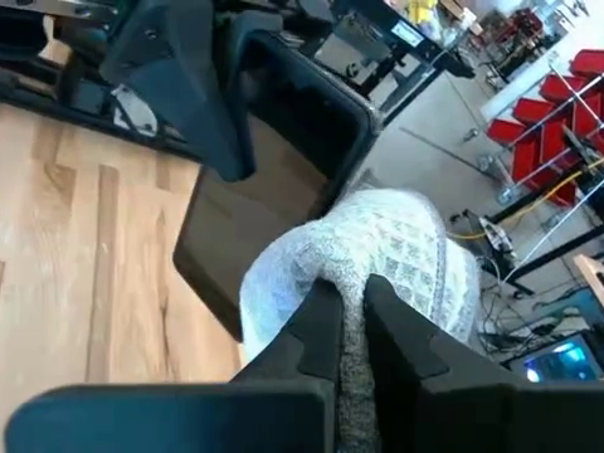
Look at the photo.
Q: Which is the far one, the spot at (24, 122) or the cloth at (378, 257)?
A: The spot at (24, 122).
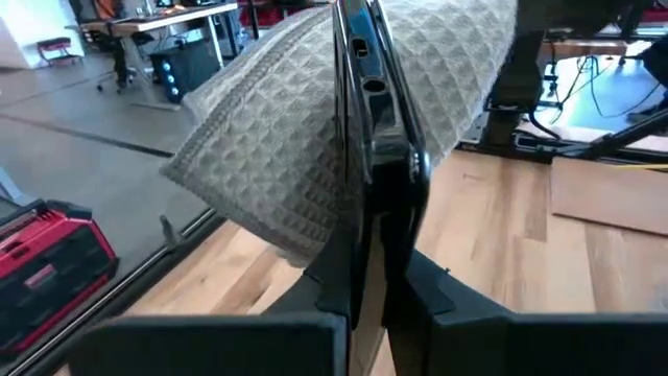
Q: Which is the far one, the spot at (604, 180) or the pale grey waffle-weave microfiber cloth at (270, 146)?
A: The spot at (604, 180).
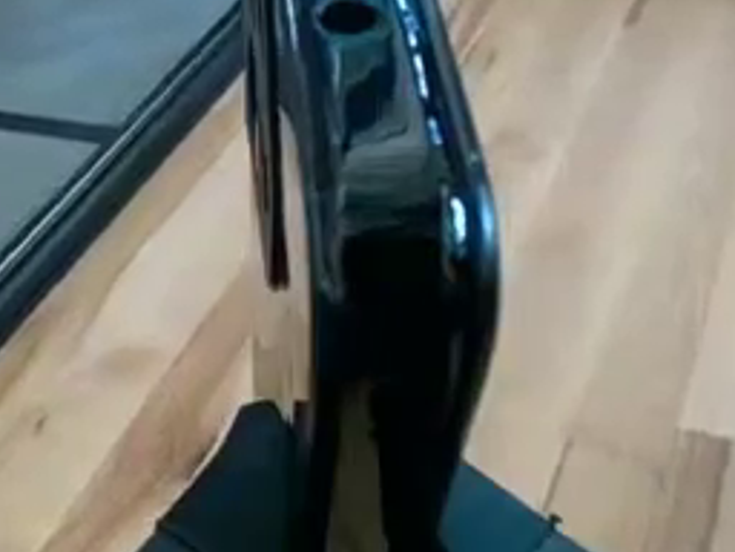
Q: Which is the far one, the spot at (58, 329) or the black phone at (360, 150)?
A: The spot at (58, 329).
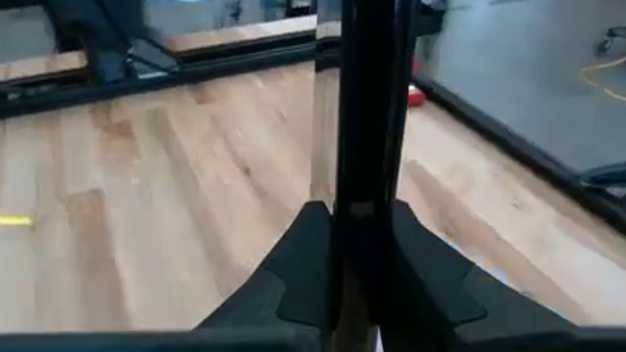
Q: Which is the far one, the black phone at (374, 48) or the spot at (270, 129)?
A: The spot at (270, 129).
